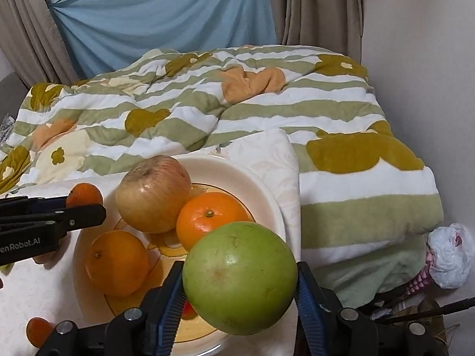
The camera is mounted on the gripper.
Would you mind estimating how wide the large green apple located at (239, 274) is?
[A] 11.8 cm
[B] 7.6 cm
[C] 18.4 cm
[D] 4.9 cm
[D] 4.9 cm
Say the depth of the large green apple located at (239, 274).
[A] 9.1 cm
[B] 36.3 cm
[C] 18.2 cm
[A] 9.1 cm
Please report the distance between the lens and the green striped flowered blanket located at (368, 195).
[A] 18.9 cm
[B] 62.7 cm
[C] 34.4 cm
[C] 34.4 cm
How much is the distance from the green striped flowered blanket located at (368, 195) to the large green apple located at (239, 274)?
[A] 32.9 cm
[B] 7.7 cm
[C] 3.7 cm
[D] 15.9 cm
[A] 32.9 cm
